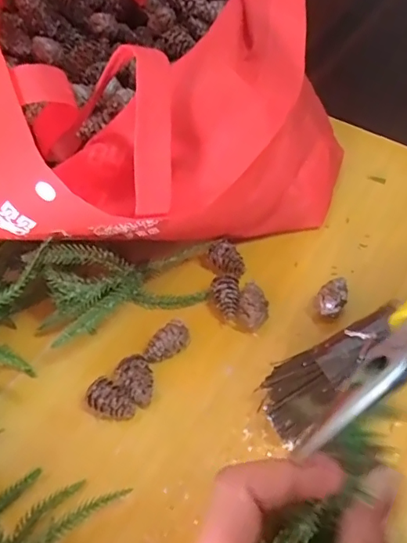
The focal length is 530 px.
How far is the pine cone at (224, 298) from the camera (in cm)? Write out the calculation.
Edge pixels: (224, 275), (224, 320)
True size ≈ 3.5 cm
Apparent size = 320 - 275 = 45 px
Distance from the camera = focal length · true size / apparent size = 530 · 3.5 / 45 = 41.2 cm
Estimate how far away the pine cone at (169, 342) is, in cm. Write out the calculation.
Edge pixels: (145, 360), (187, 327)
True size ≈ 3.9 cm
Apparent size = √((187 - 145)² + (360 - 327)²) = 53 px
Distance from the camera = focal length · true size / apparent size = 530 · 3.9 / 53 = 39.0 cm
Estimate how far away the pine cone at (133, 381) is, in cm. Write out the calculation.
Edge pixels: (118, 363), (151, 400)
True size ≈ 3.5 cm
Apparent size = √((151 - 118)² + (400 - 363)²) = 50 px
Distance from the camera = focal length · true size / apparent size = 530 · 3.5 / 50 = 37.1 cm
